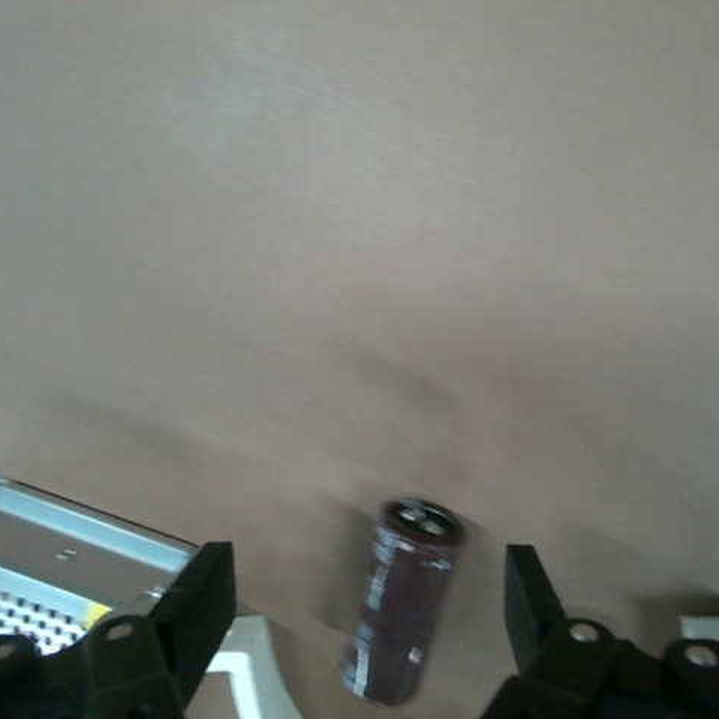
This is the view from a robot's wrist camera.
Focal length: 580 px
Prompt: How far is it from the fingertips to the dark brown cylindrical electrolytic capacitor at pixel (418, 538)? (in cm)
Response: 2.7 cm

